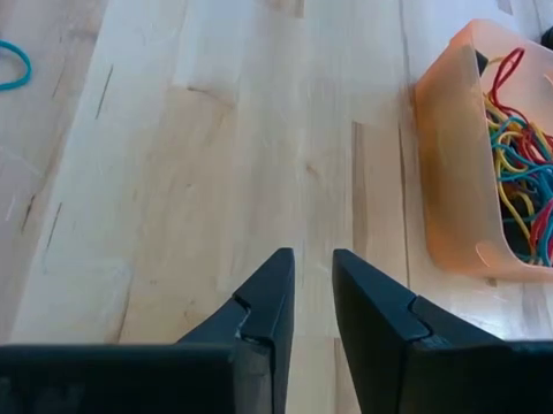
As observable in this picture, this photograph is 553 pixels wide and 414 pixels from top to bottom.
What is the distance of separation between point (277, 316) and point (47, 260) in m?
0.160

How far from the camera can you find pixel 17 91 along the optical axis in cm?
19.9

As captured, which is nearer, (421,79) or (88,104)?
(88,104)

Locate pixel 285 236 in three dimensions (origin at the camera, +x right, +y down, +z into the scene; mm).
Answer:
(6, 18, 232)

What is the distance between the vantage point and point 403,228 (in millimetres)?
269

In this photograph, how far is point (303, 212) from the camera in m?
0.242

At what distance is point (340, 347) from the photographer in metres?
0.224

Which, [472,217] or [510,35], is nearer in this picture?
[472,217]

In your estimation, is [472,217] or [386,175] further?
[386,175]

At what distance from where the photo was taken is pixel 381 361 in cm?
7.2

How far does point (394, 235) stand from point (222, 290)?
0.423 ft

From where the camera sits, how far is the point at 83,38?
221 mm

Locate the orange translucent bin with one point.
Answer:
[449, 173]

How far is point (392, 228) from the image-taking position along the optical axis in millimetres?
265

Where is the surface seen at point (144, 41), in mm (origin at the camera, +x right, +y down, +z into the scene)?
(-83, -104, 236)

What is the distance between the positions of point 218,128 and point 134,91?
0.053 m

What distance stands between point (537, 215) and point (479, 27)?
0.144 m

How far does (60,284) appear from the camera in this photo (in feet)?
0.593
